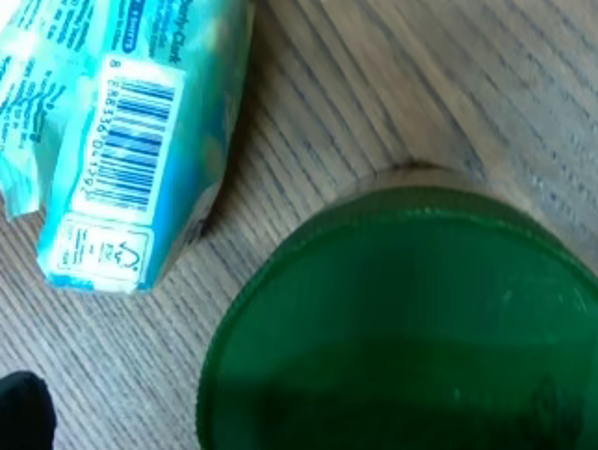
lateral gap to the green-lidded jar @ x=428, y=389:
right: 11 mm
